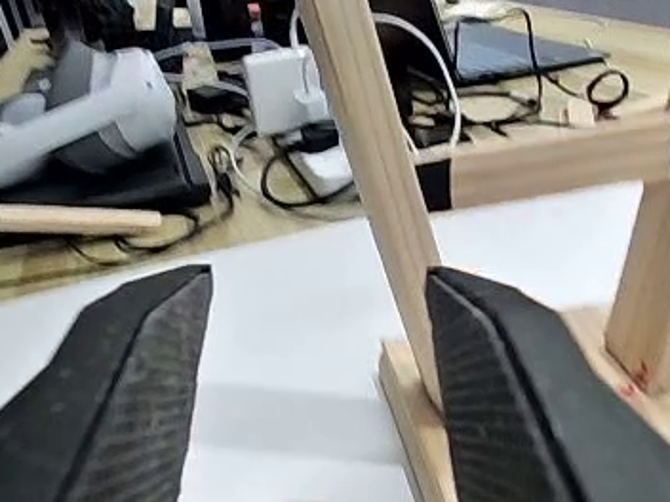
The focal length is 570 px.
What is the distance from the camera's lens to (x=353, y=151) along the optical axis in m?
0.201

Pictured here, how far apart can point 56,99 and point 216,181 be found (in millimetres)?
162

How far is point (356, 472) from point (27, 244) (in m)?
0.388

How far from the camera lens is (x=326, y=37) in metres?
0.182

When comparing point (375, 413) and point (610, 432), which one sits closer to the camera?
point (610, 432)

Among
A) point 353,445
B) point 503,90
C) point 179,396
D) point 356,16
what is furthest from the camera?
point 503,90

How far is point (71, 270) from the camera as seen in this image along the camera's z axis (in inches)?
18.33

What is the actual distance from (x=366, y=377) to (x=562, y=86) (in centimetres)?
61.2

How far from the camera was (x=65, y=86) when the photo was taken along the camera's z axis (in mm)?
530

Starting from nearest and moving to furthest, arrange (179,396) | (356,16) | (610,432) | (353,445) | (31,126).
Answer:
(610,432) → (179,396) → (356,16) → (353,445) → (31,126)

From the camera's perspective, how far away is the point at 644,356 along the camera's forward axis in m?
0.269

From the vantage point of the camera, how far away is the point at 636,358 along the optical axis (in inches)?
10.75

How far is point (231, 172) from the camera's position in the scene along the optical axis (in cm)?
61.5

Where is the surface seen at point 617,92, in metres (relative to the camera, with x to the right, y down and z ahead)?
(0.352, -0.198, 0.735)

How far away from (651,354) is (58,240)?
1.525 ft

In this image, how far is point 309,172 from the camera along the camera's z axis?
1.807 feet

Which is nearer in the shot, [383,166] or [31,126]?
[383,166]

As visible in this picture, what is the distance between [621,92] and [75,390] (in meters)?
0.802

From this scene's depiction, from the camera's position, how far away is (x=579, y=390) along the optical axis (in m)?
0.064

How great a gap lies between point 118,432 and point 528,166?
0.658 feet

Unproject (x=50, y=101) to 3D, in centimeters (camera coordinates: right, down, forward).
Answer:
(-26.4, -13.8, 53.4)

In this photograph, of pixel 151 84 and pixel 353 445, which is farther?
pixel 151 84

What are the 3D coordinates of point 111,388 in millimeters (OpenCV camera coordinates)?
(-25, 15, 63)
